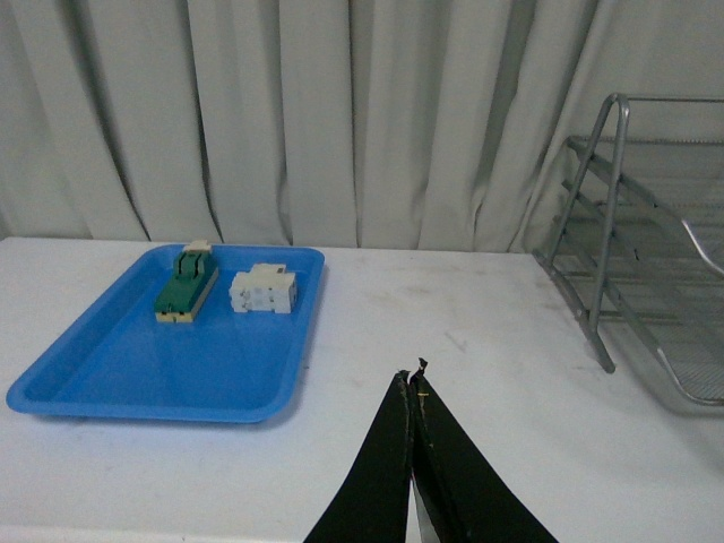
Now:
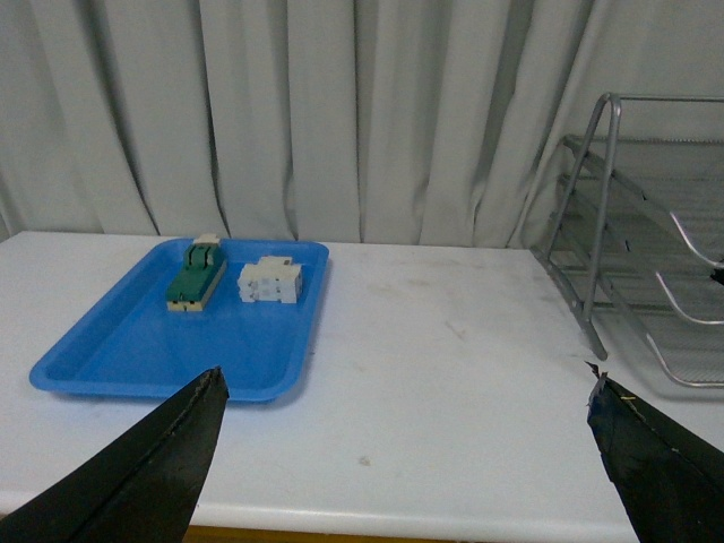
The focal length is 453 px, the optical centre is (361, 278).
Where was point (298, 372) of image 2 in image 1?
[291, 391]
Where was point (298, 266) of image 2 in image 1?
[292, 274]
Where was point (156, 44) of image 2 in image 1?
[142, 43]
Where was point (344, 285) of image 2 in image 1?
[340, 293]
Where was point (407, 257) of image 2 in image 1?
[406, 262]
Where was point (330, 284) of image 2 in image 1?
[326, 292]
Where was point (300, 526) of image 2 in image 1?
out of view
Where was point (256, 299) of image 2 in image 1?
[248, 309]
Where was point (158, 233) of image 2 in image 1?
[149, 238]
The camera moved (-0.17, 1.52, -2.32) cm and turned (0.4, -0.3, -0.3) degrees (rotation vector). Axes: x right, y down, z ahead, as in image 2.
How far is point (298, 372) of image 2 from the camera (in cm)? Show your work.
Same point in image 1: (291, 391)
Lens distortion: small
Without the rotation = (291, 391) rotated by (-0.4, 0.3, 0.3) degrees = (293, 394)
Disparity in y = 394 - 372 = 22 px
Pixels from centre = 394 - 278 = 116 px
Depth = (focal length * move down - pixels from centre * move ahead) / disparity = (453 * 1.52 - 116 * (-2.32)) / 22 = (688.56 - (-269.12)) / 22 = 957.68 / 22 = 43.5 cm
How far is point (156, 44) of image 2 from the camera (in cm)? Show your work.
Same point in image 1: (142, 43)
Lens distortion: small
Without the rotation = (142, 43) rotated by (-0.4, 0.3, 0.3) degrees = (147, 46)
Disparity in x = 147 - 156 = -9 px, too small to triangulate
Depth by eye ~ 58.5 cm
